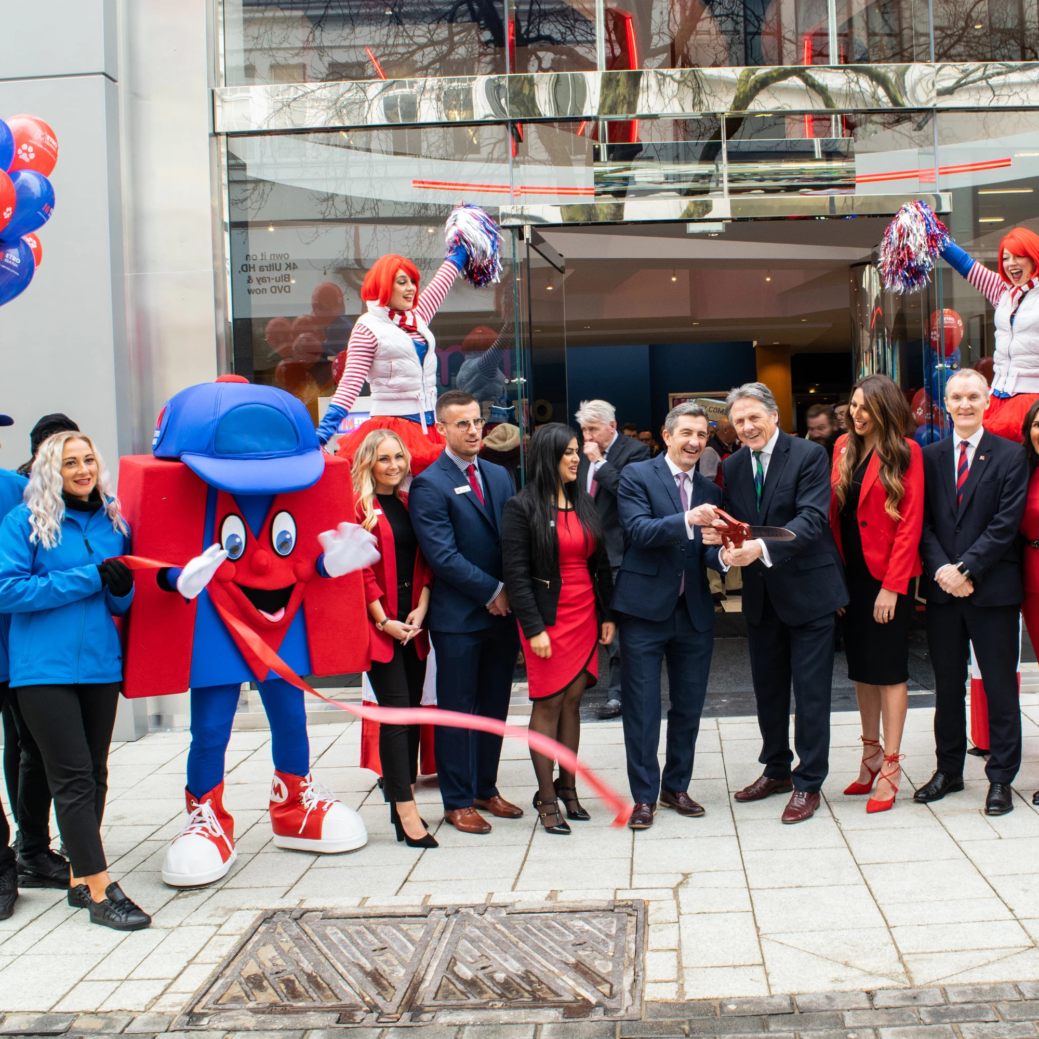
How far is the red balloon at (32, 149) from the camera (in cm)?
513.7
